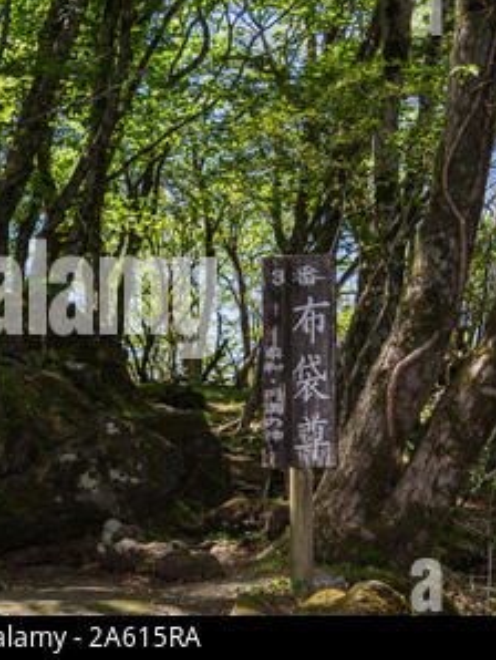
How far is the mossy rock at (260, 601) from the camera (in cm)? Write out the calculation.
Edge pixels: (233, 603), (292, 603)
True span ≈ 37.4 cm
Span in pixels = 292 − 233 = 59 px
Focal length ≈ 1030 px
Distance from the camera = focal length × true span ÷ span in pixels = 1030 × 37.4 ÷ 59 = 652.9 cm
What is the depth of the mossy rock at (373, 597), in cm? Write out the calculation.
Edge pixels: (346, 599), (406, 599)
True span ≈ 35.6 cm
Span in pixels = 406 − 346 = 60 px
Distance from the camera = focal length × true span ÷ span in pixels = 1030 × 35.6 ÷ 60 = 611.1 cm
